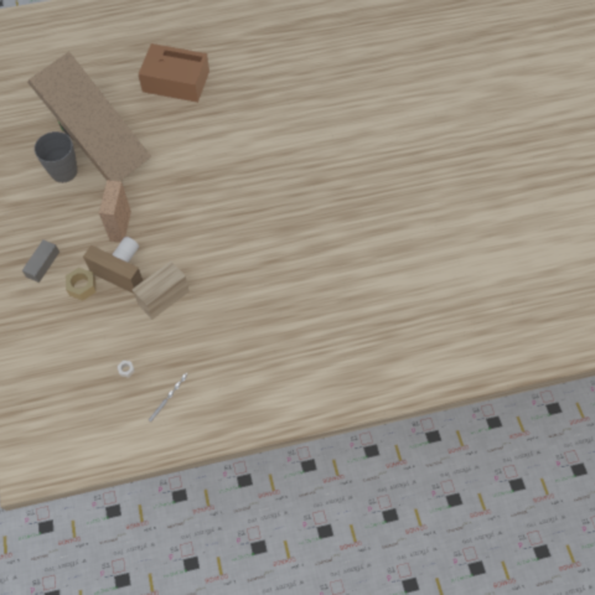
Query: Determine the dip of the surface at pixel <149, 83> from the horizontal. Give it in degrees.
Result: ~90°
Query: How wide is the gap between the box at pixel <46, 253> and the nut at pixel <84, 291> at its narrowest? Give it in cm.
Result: ~4 cm
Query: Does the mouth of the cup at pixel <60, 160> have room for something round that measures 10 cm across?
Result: no
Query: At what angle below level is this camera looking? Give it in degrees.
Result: ~63°
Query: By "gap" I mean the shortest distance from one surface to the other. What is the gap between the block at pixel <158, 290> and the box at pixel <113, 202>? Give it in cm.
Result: ~10 cm
